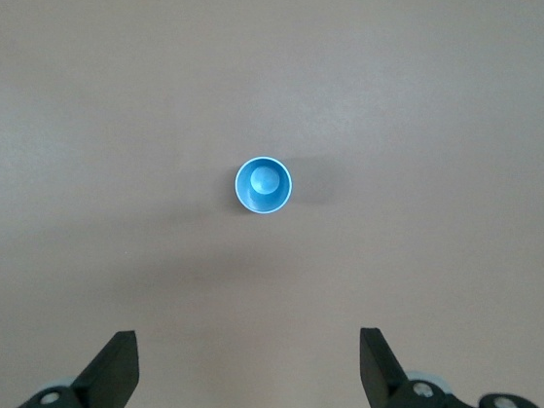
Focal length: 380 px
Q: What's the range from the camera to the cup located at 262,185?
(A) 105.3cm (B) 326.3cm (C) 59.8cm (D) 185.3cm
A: C
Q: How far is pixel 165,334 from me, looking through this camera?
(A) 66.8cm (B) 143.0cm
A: A
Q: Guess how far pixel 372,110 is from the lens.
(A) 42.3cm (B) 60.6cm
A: B
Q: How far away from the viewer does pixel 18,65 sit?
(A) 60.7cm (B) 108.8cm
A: A
